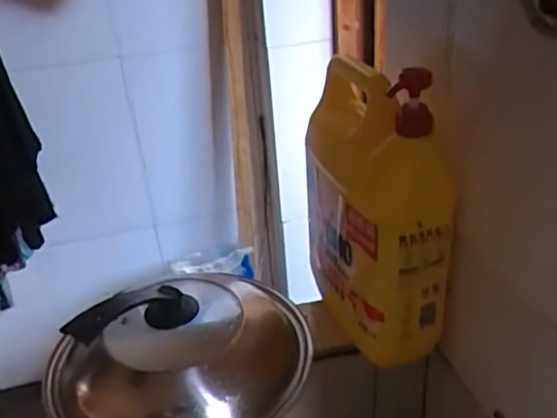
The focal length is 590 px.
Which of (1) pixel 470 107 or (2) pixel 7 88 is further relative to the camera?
(2) pixel 7 88

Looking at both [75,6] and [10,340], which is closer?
[75,6]

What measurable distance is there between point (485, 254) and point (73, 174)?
1.128 meters

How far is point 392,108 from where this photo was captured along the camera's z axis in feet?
1.824

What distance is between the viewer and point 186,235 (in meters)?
1.516

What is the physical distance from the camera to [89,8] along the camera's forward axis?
1.163 metres

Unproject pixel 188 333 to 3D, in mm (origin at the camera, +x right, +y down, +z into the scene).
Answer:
(-100, 138, 660)

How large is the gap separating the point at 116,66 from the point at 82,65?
71 mm

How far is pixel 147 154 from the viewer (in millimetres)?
1499

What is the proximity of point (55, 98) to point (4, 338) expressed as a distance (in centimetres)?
65.1

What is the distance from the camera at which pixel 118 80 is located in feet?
4.266

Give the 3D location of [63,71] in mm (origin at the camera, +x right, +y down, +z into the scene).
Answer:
(-463, -297, 1278)

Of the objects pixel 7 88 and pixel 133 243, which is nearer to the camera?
pixel 7 88

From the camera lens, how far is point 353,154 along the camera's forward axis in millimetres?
628

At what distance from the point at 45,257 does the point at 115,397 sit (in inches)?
37.69

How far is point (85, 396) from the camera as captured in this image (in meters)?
0.661

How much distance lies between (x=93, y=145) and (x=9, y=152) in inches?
8.66

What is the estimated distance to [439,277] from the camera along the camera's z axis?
624 millimetres

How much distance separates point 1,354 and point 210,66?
3.029 feet

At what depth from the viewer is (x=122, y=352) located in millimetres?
641

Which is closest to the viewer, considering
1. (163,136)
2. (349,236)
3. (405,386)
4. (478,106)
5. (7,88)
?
(478,106)

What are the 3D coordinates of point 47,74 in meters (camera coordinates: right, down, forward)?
(-0.496, -0.290, 1.276)

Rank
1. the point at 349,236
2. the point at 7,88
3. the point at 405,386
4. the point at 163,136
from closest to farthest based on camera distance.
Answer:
the point at 349,236, the point at 405,386, the point at 7,88, the point at 163,136
